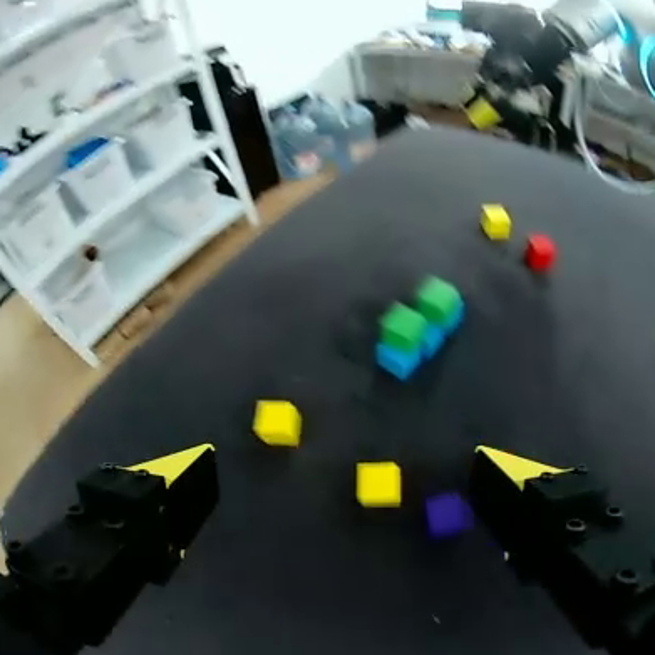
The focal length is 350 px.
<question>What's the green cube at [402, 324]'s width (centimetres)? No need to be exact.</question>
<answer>4cm</answer>
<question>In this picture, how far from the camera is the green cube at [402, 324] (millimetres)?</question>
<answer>316mm</answer>
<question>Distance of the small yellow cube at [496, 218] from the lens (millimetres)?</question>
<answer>443mm</answer>
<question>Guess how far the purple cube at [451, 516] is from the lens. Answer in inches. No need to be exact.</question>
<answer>9in</answer>
